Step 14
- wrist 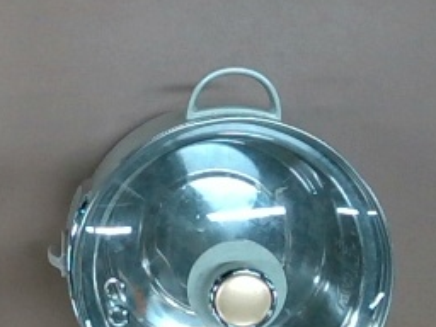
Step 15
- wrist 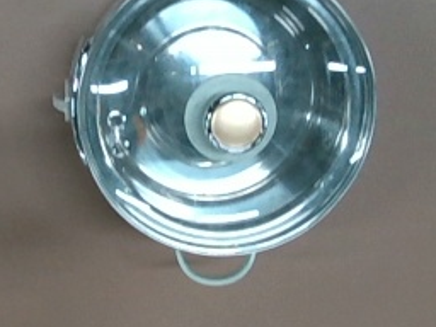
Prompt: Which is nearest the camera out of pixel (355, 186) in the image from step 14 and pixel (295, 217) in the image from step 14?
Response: pixel (355, 186) in the image from step 14

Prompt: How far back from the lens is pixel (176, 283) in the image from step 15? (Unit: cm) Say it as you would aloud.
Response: seventy centimetres

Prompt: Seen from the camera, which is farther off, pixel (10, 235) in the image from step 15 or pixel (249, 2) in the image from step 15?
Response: pixel (10, 235) in the image from step 15

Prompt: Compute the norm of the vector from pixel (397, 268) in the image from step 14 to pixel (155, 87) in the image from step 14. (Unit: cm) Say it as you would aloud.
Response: twenty-nine centimetres

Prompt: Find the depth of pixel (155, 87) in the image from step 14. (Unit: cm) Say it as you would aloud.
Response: sixty-one centimetres

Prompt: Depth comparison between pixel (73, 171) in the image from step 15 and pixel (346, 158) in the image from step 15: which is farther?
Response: pixel (73, 171) in the image from step 15

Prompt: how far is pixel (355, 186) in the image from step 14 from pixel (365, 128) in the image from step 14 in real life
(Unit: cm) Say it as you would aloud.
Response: fourteen centimetres

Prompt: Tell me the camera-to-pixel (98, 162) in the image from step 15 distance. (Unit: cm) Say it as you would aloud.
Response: fifty-four centimetres

